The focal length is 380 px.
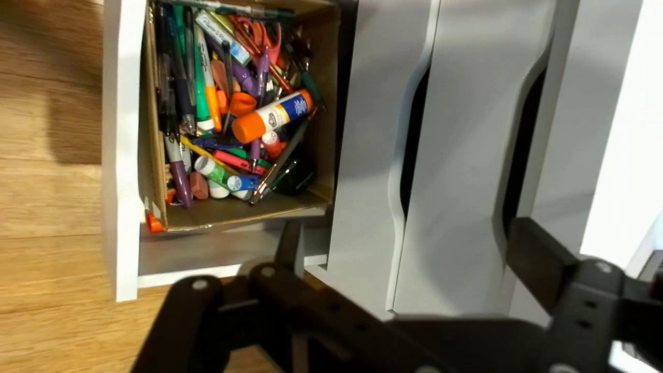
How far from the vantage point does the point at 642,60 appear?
8.43 inches

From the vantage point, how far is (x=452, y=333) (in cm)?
9.1

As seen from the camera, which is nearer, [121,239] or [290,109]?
[121,239]

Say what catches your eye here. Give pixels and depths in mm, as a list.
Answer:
- open white drawer (126, 155): 322 mm
- brown cardboard box (328, 134): 452 mm

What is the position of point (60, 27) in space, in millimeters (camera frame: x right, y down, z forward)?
(-444, -262, 617)

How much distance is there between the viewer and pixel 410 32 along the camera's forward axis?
1.082ft

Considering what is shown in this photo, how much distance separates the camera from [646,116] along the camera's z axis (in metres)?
0.237

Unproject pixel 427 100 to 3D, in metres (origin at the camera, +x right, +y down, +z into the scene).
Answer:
(0.083, -0.079, 0.338)

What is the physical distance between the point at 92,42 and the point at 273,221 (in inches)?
18.21

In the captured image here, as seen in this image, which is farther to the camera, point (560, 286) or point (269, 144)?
point (269, 144)

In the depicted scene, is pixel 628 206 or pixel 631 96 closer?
pixel 631 96

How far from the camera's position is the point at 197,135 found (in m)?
0.397

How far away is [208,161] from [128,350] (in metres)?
0.616

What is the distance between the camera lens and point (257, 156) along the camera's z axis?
0.436 meters

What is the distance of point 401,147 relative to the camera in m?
0.353

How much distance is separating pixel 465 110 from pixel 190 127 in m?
0.254

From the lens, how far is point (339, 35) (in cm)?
44.6

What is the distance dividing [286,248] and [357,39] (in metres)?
0.305
